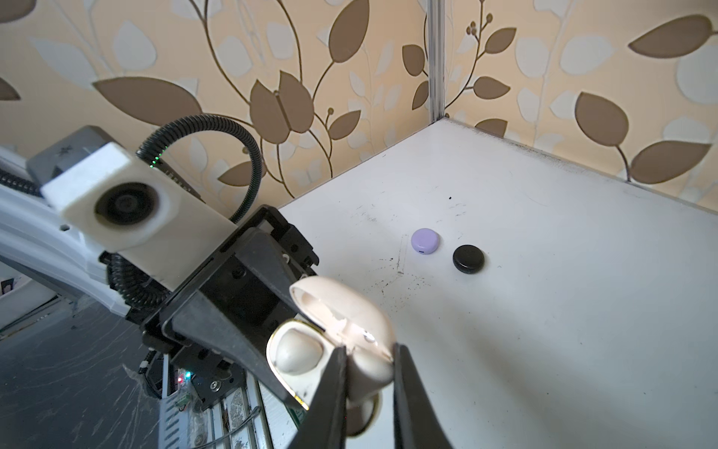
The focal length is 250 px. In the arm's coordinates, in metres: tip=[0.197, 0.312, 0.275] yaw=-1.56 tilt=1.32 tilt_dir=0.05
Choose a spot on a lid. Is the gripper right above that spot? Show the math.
Lid: pixel (355, 323)
Spot straight below the gripper: (366, 363)
Error right in the image ≈ -0.003 m
Error up in the image ≈ 0.013 m
Image right, in the arm's axes = (cos(yaw), sin(yaw)) = (cos(-1.56), sin(-1.56)) = (0.011, -1.000)
Image up, in the arm's axes = (-sin(yaw), cos(yaw)) = (1.000, 0.011)
Move = error right · image right + error up · image up = -0.003 · (0.011, -1.000) + 0.013 · (1.000, 0.011) = (0.013, 0.003) m
Target = tip + move = (0.197, 0.312) + (0.013, 0.003) = (0.210, 0.315) m
Length of the move = √(0.013² + 0.003²) = 0.013 m
Lined up (within 0.02 m)? 0.013 < 0.02, so yes
